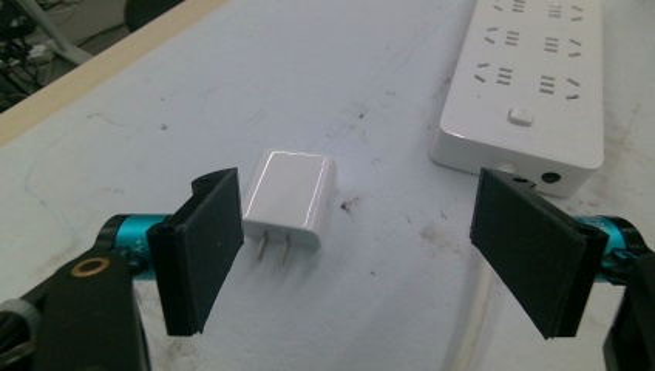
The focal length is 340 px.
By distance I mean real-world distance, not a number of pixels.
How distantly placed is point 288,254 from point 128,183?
126 mm

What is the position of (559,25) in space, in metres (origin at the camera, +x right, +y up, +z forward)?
(0.166, 0.114, 0.238)

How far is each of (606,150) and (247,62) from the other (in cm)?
27.2

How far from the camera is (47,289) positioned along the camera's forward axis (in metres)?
0.06

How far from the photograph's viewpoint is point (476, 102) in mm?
203

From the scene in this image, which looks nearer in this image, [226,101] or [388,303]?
[388,303]

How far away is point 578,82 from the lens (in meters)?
0.21

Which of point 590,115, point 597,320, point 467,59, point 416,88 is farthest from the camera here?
point 416,88

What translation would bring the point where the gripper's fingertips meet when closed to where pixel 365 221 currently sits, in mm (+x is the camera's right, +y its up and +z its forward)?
(13, -14, 87)

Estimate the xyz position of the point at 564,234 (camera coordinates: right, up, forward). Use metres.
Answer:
(0.050, -0.010, 0.070)

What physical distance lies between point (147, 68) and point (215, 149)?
12.5 cm

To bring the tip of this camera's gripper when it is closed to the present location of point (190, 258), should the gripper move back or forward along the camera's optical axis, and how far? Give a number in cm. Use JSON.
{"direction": "back", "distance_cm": 4.1}

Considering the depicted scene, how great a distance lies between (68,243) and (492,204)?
239 millimetres

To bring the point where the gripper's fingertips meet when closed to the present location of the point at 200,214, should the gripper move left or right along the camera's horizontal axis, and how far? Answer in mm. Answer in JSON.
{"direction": "left", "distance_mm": 39}

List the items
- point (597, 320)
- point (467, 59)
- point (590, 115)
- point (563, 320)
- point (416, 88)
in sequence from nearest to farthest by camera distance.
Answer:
1. point (563, 320)
2. point (597, 320)
3. point (590, 115)
4. point (467, 59)
5. point (416, 88)

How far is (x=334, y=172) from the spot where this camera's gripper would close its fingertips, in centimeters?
8.4

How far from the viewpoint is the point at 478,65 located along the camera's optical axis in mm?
221

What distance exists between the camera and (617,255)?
0.07m

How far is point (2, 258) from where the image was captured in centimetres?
20.6

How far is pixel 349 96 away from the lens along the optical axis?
257mm

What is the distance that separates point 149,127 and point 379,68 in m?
0.19

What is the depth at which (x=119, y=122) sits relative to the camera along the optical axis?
0.859 ft

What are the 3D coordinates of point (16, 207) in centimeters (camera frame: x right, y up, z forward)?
(-21.1, -1.5, 22.6)

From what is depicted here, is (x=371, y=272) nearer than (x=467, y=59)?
Yes

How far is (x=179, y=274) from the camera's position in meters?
0.07

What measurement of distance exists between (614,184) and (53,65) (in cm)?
180.7

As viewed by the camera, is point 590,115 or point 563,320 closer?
point 563,320
